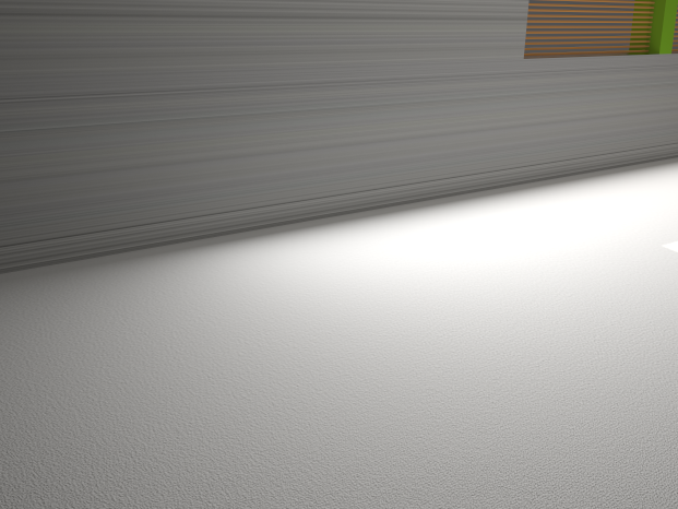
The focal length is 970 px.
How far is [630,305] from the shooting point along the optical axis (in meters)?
3.31

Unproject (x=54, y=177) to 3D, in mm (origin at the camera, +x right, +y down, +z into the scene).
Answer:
(-977, -267, 3383)

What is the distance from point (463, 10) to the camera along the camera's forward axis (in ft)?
14.6

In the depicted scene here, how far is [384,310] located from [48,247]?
1.21 metres

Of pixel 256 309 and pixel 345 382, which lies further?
pixel 256 309

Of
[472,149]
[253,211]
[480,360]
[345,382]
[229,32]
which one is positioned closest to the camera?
[345,382]

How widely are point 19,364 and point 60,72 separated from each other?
3.63 ft

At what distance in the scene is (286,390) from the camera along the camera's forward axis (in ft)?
8.43

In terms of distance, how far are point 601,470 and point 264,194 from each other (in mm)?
2118

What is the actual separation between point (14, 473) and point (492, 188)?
3251 millimetres

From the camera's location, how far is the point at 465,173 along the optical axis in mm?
4750

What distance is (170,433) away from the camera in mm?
2327

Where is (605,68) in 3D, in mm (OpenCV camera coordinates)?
(1495, -1044, 5288)

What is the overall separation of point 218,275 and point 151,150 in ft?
1.83

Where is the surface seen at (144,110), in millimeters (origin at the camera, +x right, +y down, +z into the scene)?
(-703, -523, 3534)

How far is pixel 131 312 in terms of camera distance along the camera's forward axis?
3.06 m

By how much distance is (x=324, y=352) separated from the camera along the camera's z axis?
111 inches

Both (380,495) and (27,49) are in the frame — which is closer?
(380,495)

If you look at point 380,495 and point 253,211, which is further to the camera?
point 253,211

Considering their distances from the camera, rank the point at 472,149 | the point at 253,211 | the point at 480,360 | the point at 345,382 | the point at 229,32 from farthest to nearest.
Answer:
the point at 472,149 > the point at 253,211 > the point at 229,32 > the point at 480,360 > the point at 345,382

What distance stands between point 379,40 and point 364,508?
2576 millimetres

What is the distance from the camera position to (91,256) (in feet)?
11.7

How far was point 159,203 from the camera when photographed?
12.1ft
